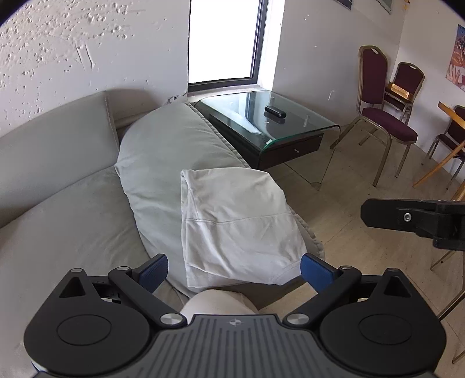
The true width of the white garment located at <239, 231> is 234 millimeters.
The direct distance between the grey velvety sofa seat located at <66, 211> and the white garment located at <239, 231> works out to 512 millimeters.
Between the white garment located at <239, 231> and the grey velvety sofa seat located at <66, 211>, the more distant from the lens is the grey velvety sofa seat.
